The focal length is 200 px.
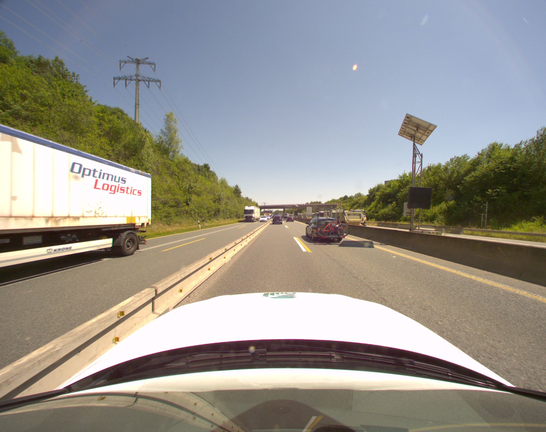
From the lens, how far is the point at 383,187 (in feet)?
211

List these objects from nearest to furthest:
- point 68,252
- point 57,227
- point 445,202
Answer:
1. point 57,227
2. point 68,252
3. point 445,202

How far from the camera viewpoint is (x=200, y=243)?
463 inches

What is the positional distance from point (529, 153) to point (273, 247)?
36103mm

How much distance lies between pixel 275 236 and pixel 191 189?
20.4 m

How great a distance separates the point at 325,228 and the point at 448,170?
4538 centimetres

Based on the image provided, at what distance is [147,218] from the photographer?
29.9 ft

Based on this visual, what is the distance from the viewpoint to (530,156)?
25233 millimetres

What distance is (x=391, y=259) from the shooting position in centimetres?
705

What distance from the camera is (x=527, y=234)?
776 inches

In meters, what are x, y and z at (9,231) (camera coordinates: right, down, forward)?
(-5.78, 0.36, 4.41)

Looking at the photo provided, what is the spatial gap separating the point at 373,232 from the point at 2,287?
1488cm

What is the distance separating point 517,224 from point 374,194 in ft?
176

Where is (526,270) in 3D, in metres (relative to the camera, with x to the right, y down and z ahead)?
(5.97, 1.33, 4.89)

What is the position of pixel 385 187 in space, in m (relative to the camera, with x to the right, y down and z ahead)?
(33.61, -8.29, 63.26)

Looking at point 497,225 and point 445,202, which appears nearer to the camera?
point 497,225

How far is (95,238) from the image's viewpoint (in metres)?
7.06

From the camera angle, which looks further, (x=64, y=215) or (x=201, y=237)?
(x=201, y=237)

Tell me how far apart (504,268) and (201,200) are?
116 feet

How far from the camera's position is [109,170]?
6992mm

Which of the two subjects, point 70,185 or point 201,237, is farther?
point 201,237

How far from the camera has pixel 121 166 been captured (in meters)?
7.49

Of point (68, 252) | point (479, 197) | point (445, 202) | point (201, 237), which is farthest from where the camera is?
point (445, 202)
